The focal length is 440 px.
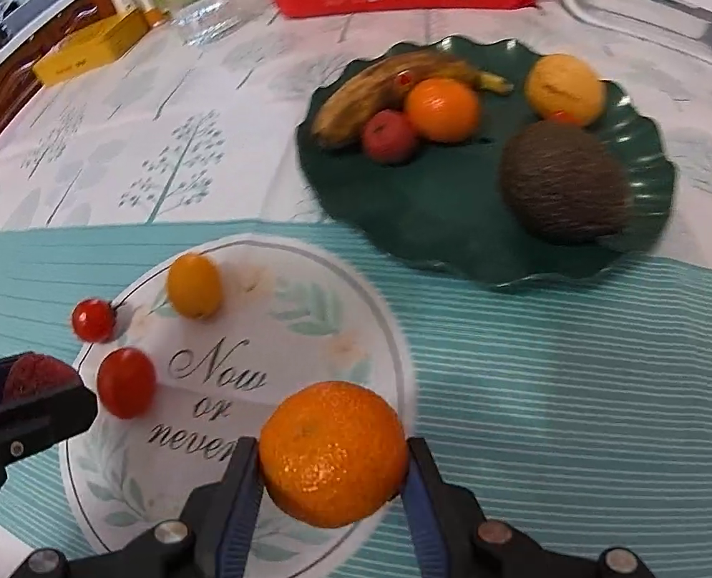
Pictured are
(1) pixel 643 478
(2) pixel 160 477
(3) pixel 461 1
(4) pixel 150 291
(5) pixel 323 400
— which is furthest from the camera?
(3) pixel 461 1

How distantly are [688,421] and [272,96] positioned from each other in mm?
372

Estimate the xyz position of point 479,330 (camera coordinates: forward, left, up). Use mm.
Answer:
(205, -59, -19)

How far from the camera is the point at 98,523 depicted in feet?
0.569

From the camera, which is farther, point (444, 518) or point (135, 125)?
point (135, 125)

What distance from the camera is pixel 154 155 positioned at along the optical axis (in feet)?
1.078

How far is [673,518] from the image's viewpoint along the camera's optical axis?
0.139m

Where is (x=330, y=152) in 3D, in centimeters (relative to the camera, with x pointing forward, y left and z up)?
(26.2, 1.5, 8.5)

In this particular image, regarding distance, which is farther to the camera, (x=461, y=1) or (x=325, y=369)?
(x=461, y=1)

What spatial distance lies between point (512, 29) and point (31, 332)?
1.652 ft

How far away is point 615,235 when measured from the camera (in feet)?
0.640

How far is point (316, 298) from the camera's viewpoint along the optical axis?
0.746ft

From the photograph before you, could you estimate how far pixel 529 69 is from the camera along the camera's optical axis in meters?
0.293

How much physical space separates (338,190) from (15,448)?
201mm

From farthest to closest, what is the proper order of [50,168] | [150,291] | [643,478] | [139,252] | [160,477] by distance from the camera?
[50,168] → [139,252] → [150,291] → [160,477] → [643,478]

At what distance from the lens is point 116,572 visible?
2.37 inches

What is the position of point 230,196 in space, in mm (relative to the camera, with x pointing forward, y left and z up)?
(281, 83, 63)

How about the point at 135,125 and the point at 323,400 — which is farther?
the point at 135,125

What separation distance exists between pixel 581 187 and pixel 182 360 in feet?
0.716

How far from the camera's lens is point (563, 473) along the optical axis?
162mm

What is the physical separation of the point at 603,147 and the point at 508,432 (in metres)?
0.144

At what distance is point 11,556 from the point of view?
163mm

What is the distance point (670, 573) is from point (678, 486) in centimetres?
4.1
